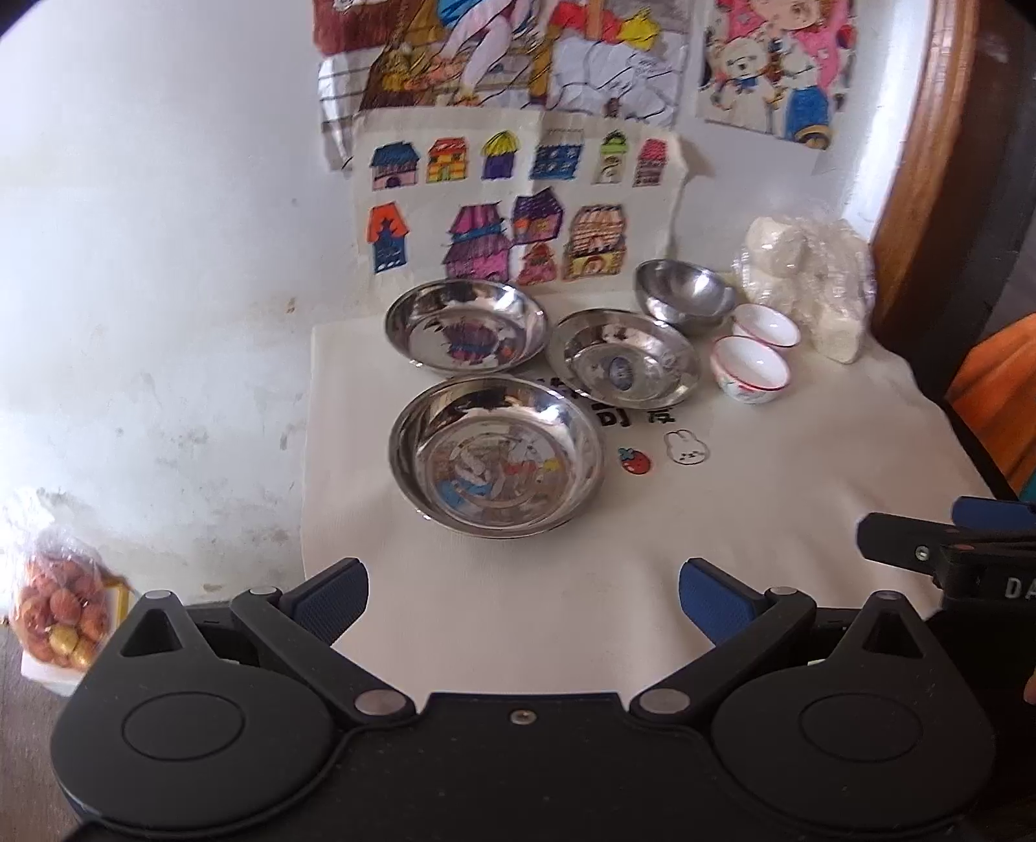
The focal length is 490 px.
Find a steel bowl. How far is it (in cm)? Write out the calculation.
Position in the image: (620, 357)
Endpoints: (551, 336), (697, 382)
Apparent size = √((697 − 551)² + (382 − 336)²) = 153 px
Physical size ≈ 15.3 cm
Depth = focal length × physical size ÷ apparent size = 490 × 15.3 ÷ 153 = 49.0 cm
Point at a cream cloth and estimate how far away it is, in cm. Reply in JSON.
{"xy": [570, 609], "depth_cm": 30.8}
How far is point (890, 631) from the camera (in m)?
0.072
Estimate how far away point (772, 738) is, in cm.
4.8
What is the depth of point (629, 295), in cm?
57.1
